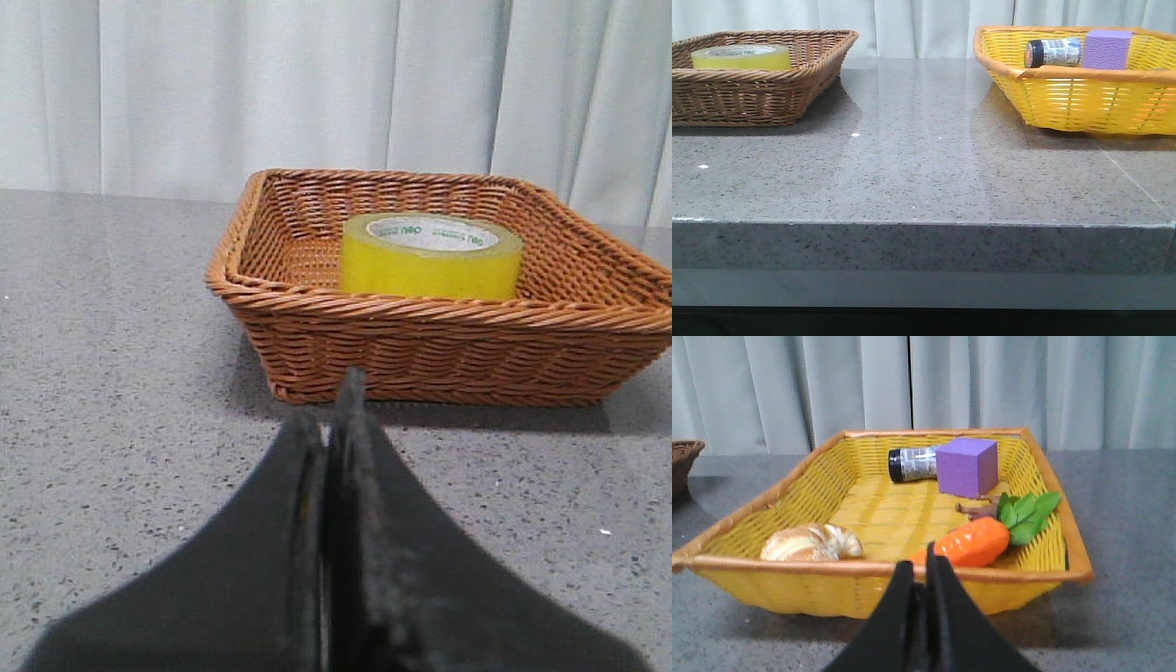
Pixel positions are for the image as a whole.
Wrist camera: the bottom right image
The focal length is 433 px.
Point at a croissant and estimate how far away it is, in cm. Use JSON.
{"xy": [810, 544], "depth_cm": 34.7}
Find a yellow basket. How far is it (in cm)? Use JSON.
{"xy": [857, 584], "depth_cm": 29.1}
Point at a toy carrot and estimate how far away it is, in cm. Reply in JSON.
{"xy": [979, 539], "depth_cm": 36.2}
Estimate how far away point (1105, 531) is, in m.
0.468
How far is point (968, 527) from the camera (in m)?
0.373
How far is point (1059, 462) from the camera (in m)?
0.696
